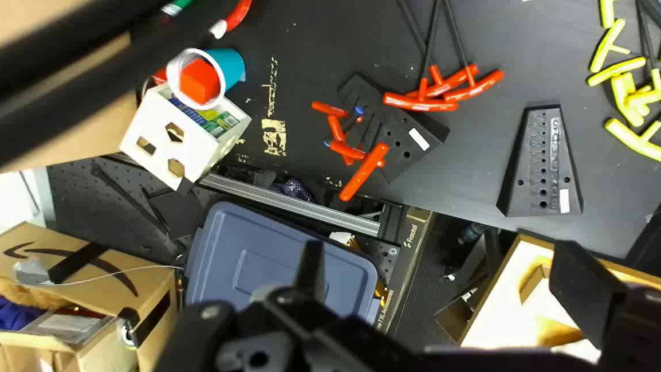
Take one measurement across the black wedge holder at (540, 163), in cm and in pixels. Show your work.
Actual size ≈ 19.8 cm
Edges: (536, 106), (539, 216)
Apparent size = √((539 − 536)² + (216 − 106)²) = 110 px
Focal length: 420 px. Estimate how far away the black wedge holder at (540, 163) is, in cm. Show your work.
Distance from the camera = focal length × actual size ÷ apparent size = 420 × 19.8 ÷ 110 = 75.6 cm
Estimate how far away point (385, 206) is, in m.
0.931
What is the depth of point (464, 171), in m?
0.805
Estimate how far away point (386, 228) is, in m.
0.864
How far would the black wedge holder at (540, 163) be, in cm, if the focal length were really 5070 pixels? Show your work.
Distance from the camera = focal length × actual size ÷ apparent size = 5070 × 19.8 ÷ 110 = 912.6 cm
